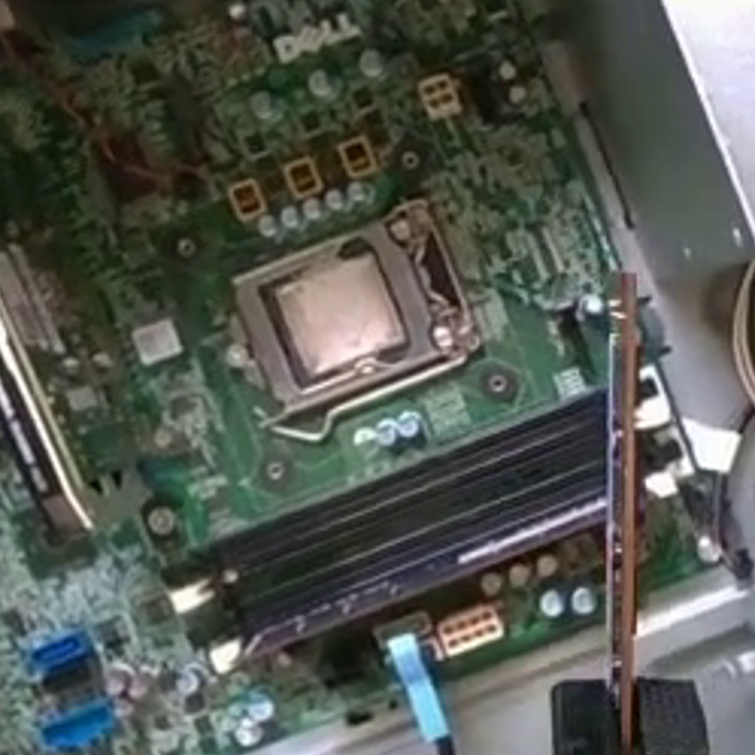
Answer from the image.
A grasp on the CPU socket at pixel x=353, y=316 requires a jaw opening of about 0.068 metres.
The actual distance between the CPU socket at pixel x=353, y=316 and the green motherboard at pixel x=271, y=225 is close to 0.037 metres.
